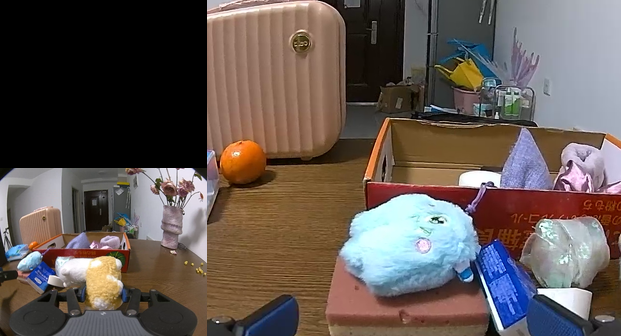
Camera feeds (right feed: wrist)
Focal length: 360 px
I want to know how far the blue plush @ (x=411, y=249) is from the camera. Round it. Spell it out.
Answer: Twenty centimetres
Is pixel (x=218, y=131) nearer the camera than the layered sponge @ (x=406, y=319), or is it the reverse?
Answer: The layered sponge @ (x=406, y=319)
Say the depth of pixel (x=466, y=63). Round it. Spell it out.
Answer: Two hundred sixty-three centimetres
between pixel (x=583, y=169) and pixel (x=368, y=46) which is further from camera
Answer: Pixel (x=368, y=46)
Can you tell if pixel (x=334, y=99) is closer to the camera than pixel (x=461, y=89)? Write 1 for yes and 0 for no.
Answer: 1
